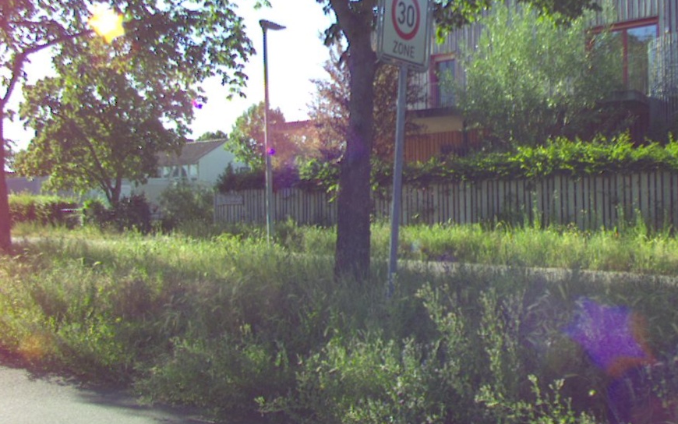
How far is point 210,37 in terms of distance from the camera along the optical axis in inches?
664

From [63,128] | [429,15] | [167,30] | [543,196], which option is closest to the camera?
[429,15]

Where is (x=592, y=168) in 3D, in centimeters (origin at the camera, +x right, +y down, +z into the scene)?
(538, -89, 1641)

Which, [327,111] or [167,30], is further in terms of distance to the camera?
[327,111]

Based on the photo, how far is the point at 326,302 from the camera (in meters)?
6.97

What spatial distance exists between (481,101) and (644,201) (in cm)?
532

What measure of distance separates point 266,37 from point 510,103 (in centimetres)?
763

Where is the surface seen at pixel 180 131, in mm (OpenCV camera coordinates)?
(-6033, -2994, 29687)

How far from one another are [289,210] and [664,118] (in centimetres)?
1035

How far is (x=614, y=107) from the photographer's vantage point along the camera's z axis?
19663mm

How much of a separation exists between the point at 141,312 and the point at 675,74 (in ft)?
58.2

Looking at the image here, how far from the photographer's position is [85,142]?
89.6 ft

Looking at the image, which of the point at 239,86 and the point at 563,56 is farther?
the point at 563,56

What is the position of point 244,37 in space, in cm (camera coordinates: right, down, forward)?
(-193, -348, 1587)

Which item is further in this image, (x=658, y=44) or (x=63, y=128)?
(x=63, y=128)

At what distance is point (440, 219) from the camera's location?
19036mm

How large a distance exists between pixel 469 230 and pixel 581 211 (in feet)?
8.29

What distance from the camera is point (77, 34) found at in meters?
15.1

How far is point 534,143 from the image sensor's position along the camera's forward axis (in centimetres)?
1764

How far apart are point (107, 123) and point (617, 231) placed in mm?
20616

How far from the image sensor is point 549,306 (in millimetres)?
6101

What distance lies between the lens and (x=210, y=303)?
787 centimetres

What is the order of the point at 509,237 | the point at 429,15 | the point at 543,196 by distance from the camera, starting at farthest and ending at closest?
the point at 543,196 > the point at 509,237 > the point at 429,15
